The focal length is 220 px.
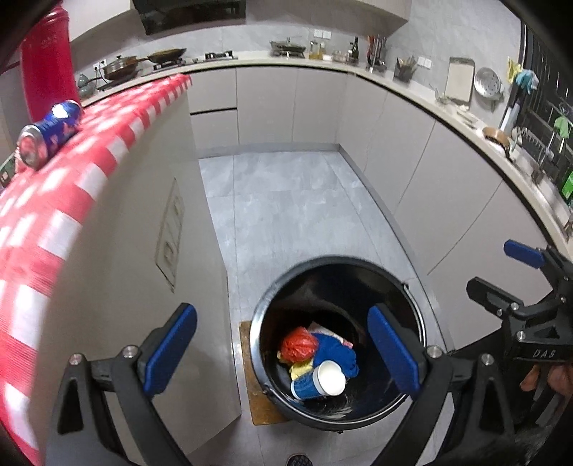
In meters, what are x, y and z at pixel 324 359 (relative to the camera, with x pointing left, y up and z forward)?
(-0.089, -0.225, 0.382)

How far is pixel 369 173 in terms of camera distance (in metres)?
1.402

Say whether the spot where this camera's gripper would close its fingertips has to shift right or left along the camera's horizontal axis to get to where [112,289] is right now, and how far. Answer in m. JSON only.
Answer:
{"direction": "left", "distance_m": 0.143}

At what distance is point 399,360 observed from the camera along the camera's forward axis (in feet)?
0.229

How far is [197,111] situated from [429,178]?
1.553 metres

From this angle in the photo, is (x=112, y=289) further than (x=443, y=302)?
No

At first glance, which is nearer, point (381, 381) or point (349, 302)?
point (381, 381)

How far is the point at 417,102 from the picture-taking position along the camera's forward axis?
75.2cm

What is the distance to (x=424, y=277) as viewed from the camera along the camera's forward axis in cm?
100.1

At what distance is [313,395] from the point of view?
32.0 centimetres

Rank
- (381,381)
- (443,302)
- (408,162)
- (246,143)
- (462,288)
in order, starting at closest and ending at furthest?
(381,381) → (462,288) → (443,302) → (408,162) → (246,143)

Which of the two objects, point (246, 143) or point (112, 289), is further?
point (246, 143)

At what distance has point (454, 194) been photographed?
713 mm

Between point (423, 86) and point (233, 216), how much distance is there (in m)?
1.792

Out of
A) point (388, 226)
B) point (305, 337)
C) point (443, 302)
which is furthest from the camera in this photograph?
point (388, 226)

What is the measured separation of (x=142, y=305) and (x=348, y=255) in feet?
3.568

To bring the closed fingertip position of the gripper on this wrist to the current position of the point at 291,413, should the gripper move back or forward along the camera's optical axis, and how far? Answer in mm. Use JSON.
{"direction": "forward", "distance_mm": 57}

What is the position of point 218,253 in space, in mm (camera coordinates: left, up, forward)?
(237, -35, 844)

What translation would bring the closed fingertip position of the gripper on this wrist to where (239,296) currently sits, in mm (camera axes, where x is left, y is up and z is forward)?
(181, -205, 847)

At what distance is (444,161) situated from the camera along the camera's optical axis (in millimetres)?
727

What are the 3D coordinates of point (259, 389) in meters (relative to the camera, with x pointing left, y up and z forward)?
(0.041, -0.309, 0.394)

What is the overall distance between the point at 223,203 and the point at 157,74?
1087 millimetres

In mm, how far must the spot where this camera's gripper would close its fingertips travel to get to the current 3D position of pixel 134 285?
160

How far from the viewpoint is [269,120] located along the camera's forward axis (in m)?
1.494

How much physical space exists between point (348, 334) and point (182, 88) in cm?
65.7

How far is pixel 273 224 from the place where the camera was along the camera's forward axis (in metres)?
1.249

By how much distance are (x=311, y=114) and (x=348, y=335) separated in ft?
5.290
